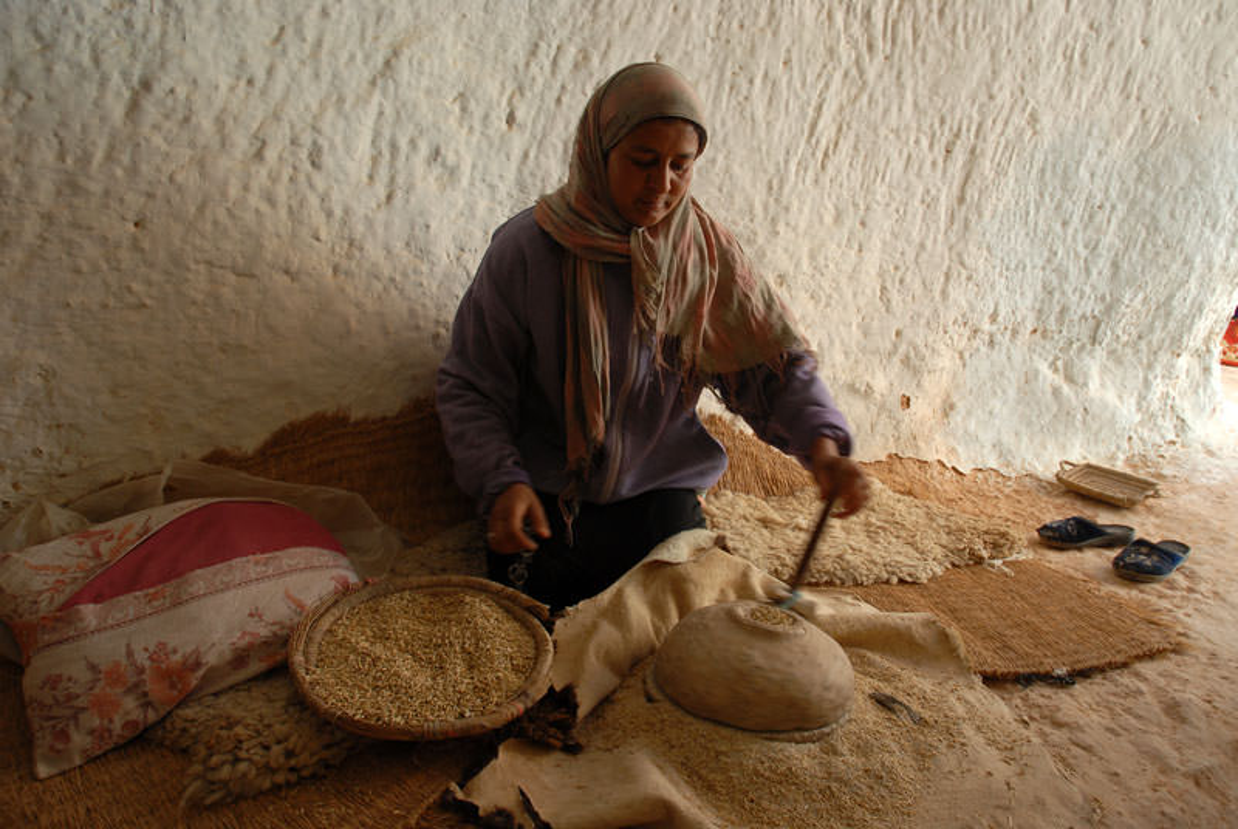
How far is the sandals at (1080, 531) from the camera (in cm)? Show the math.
Edge pixels: (1036, 532), (1135, 532)
True size ≈ 32.8 cm
Size in pixels = 1135 - 1036 = 99 px
Focal length ≈ 770 px
Distance from the camera = focal length · true size / size in pixels = 770 · 32.8 / 99 = 255.1 cm
